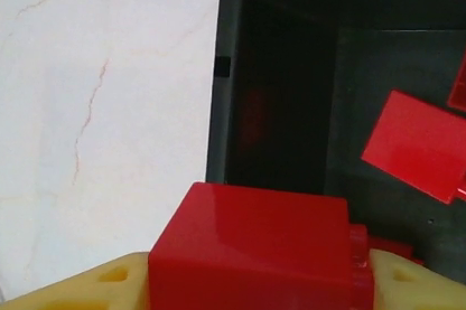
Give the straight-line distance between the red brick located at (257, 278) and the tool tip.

18 millimetres

